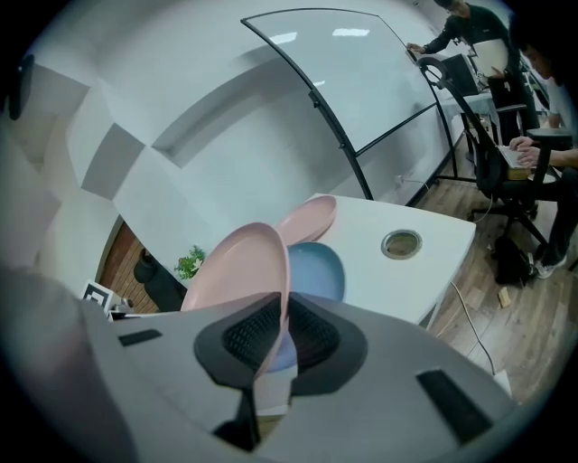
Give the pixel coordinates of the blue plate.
(319, 269)
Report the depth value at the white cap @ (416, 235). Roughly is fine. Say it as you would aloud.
Not in frame.
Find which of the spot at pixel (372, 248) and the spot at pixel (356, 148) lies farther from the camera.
The spot at pixel (356, 148).
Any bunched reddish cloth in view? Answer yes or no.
No.
